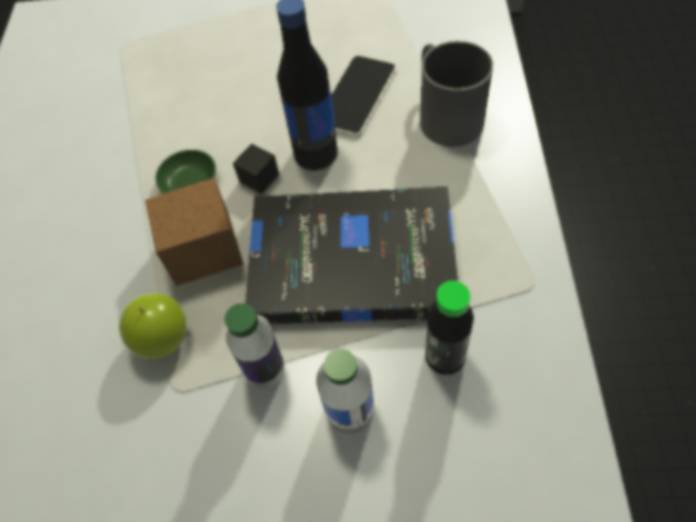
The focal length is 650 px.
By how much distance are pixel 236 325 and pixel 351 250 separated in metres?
0.198

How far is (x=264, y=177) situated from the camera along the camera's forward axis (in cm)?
82.2

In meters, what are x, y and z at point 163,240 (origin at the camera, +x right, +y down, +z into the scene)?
(-0.204, -0.022, 0.714)

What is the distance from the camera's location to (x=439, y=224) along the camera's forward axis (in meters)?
0.758

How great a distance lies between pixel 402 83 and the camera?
920 mm

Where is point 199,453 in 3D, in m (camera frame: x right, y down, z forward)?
(-0.155, 0.200, 0.667)

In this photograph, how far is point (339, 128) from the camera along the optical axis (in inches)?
34.42

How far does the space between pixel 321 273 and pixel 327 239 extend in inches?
1.81

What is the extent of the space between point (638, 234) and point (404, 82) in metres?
1.071

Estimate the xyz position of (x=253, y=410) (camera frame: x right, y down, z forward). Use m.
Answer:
(-0.101, 0.159, 0.688)

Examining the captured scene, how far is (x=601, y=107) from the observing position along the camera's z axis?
77.47 inches

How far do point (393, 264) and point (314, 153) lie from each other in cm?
18.9

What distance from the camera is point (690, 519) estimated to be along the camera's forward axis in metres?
1.364

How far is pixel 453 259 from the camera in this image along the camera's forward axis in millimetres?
732

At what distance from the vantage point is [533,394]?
2.217ft

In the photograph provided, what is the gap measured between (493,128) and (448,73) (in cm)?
9.4

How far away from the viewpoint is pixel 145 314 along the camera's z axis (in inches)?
26.72
